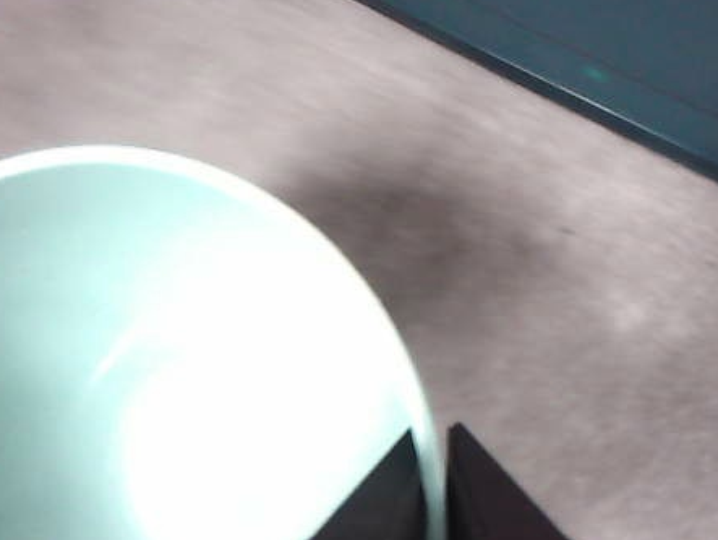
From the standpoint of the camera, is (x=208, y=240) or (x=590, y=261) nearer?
(x=208, y=240)

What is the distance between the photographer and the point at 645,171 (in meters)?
0.177

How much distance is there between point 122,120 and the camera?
0.725 ft

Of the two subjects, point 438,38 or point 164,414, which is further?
point 438,38

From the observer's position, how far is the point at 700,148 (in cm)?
16.8

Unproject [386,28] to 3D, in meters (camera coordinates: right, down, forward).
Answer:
(0.008, -0.067, 0.203)

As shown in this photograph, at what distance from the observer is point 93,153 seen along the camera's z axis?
0.126 metres

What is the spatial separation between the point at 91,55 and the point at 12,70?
27 mm

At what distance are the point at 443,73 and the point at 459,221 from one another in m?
0.041

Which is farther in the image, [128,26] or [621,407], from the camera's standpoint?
[128,26]

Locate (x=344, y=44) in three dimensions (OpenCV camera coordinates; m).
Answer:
(-0.004, -0.063, 0.206)

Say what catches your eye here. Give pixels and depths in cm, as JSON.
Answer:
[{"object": "teal bowl", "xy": [146, 407], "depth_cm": 16.7}, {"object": "dark flat tray", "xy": [679, 20], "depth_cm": 17.8}]

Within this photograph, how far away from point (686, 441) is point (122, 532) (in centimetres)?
12.7

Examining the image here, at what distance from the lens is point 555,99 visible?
0.607 feet

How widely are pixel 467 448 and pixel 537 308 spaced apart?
0.248 ft

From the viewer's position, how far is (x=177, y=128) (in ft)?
0.707

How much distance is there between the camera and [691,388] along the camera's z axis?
0.540ft

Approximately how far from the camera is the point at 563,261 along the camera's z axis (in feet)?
0.585
